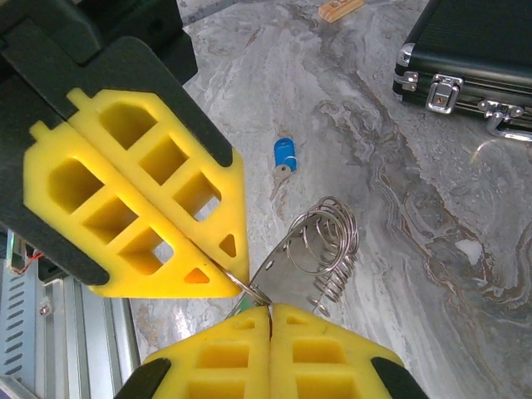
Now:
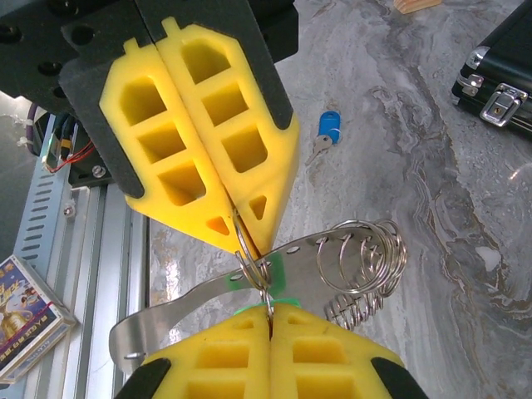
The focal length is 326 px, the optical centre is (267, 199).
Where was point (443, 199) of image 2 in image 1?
[412, 200]
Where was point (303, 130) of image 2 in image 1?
[261, 164]
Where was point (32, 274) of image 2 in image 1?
[18, 390]
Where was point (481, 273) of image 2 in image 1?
[467, 269]
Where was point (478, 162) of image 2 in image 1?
[436, 154]
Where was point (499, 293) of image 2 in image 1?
[489, 285]
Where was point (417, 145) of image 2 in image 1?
[374, 152]
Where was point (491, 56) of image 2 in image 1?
[419, 51]
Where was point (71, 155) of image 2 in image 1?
[36, 250]
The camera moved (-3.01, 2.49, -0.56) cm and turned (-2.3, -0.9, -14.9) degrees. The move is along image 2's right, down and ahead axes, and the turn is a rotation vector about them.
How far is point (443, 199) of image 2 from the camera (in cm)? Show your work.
Match in image 1: (412, 200)
Lens distortion: small
Corrected for the turn = (412, 200) rotated by (2.3, 0.9, 14.9) degrees = (414, 225)
Disparity in x = 414 − 443 = -29 px
Pixels from centre = 414 − 267 = 147 px
Depth = (focal length × move right − pixels from centre × move ahead) ÷ disparity = (326 × (-3.01) − 147 × (-0.56)) ÷ (-29) = (-981.26 − (-82.32)) ÷ (-29) = -898.94 ÷ (-29) = 31.0 cm
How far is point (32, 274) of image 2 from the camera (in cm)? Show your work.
Match in image 1: (18, 390)
Lens distortion: small
Corrected for the turn = (18, 390) rotated by (2.3, 0.9, 14.9) degrees = (-7, 304)
Disparity in x = -7 − 32 = -39 px
Pixels from centre = -7 − 267 = -274 px
Depth = (focal length × move right − pixels from centre × move ahead) ÷ disparity = (326 × (-3.01) − (-274) × (-0.56)) ÷ (-39) = (-981.26 − 153.44) ÷ (-39) = -1134.7 ÷ (-39) = 29.1 cm
